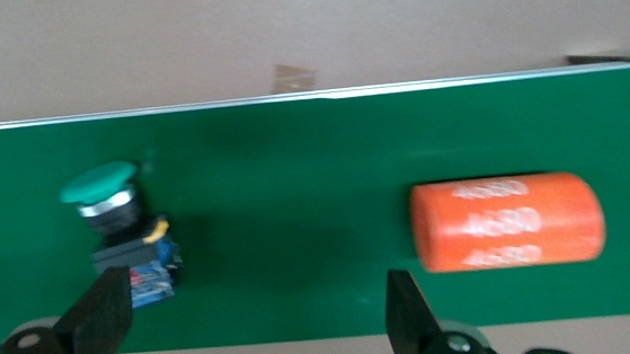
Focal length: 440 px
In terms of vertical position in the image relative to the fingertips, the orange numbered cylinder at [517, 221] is further up.
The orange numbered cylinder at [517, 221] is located 13.7 cm from the end effector's fingertips.
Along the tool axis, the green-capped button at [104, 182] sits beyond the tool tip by 6.9 cm.
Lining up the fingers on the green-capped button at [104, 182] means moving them 8.7 cm to the left and 2.1 cm up.
